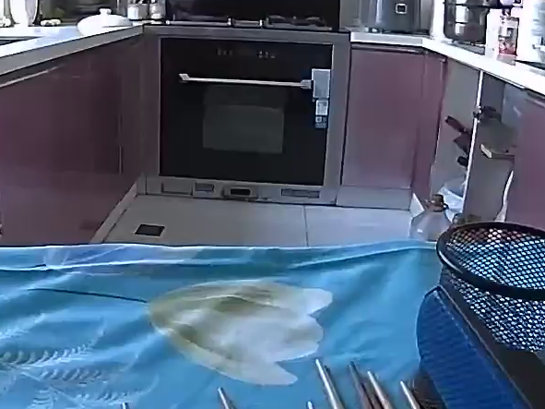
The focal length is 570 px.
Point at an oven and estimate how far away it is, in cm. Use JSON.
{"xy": [252, 106], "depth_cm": 250.3}
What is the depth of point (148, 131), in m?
2.595
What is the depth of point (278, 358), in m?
0.339
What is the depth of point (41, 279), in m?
0.420
